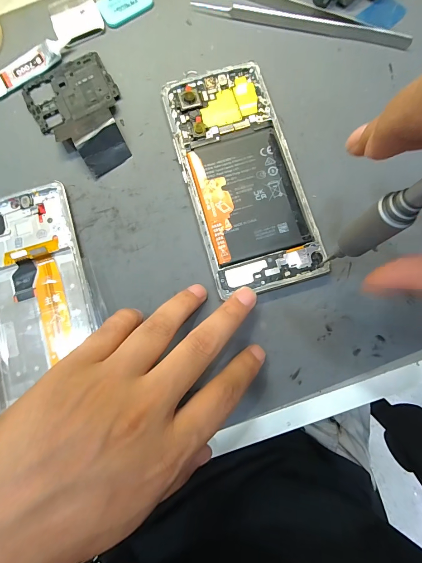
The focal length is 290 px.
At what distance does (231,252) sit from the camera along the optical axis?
18.4cm

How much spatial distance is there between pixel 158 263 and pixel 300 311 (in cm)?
9.8

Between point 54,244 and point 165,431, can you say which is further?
point 54,244

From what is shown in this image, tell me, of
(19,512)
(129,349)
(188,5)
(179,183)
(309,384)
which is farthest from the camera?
(188,5)

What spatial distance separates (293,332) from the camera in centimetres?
18.2

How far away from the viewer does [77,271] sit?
19.1cm

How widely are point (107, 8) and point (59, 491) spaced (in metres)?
0.310

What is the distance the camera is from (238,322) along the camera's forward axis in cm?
16.1

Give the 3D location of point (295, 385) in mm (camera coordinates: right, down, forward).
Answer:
(52, 64, 178)

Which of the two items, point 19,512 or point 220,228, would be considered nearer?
point 19,512

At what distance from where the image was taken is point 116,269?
0.194 m

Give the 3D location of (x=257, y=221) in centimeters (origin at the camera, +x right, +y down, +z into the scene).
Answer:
(3.0, -3.8, 18.7)

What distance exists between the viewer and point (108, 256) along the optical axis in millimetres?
196

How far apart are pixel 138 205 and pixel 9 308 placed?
0.357ft

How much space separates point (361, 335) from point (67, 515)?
17.1cm

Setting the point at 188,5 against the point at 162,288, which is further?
the point at 188,5

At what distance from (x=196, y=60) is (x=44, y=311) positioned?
210 millimetres

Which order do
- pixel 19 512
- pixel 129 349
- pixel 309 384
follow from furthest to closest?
pixel 309 384 → pixel 129 349 → pixel 19 512

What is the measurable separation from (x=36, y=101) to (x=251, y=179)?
0.557ft

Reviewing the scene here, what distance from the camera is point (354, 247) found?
13.6 centimetres

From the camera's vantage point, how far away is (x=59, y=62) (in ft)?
0.712

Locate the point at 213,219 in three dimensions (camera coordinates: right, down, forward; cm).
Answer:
(0.2, -4.0, 18.8)

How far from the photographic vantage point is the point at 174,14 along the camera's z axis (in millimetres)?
222
